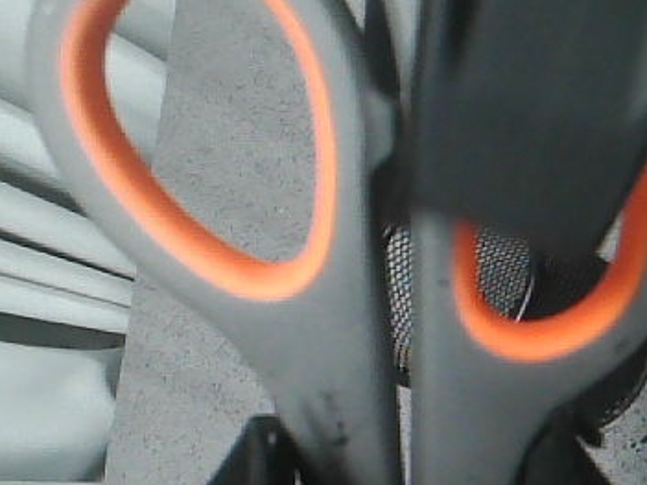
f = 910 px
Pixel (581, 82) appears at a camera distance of 8.5 cm.
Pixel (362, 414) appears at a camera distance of 10.8 cm.
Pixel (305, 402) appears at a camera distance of 11.0 cm.
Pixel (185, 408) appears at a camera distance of 60.8 cm.
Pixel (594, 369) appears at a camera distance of 10.8 cm.
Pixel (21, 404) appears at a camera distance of 65.7 cm.
